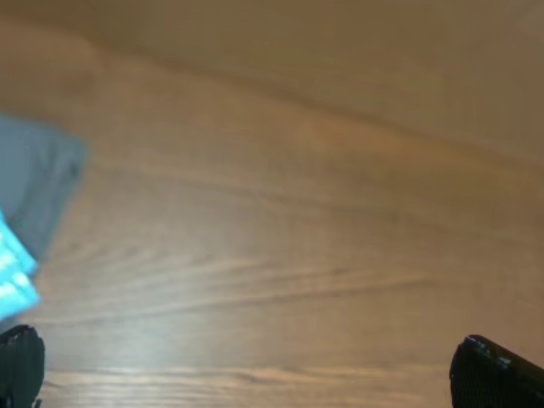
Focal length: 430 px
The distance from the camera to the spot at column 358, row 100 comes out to 65.1 cm.
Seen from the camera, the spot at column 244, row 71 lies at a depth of 57.5 cm.
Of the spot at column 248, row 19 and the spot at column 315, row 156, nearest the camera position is the spot at column 248, row 19.
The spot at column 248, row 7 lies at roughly 46.7 cm from the camera.
